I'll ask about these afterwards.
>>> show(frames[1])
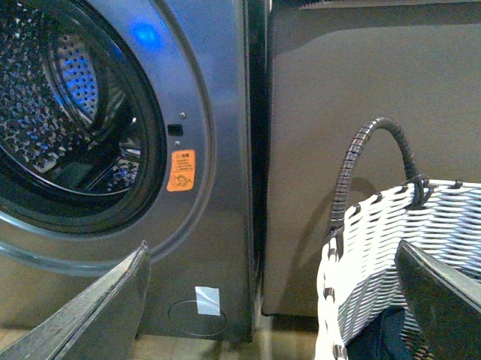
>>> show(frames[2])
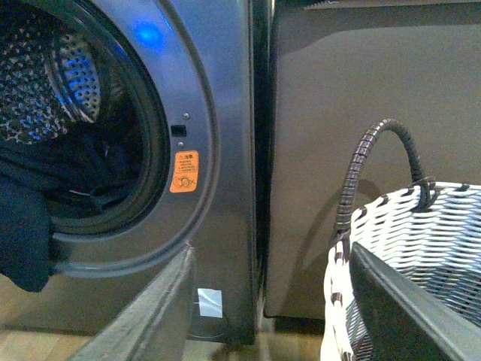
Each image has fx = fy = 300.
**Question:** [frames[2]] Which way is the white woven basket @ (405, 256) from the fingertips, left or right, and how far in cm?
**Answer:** Right: 19.3 centimetres

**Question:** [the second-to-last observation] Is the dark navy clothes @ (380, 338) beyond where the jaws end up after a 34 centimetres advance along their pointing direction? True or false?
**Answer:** False

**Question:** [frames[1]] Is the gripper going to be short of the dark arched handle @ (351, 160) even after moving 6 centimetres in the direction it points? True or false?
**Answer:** True

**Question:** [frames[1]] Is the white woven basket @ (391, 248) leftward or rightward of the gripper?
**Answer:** Right

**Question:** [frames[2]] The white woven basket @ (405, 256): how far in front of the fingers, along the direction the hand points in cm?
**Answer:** 19.4 centimetres

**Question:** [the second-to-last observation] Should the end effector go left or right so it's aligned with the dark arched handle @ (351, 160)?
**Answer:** Right

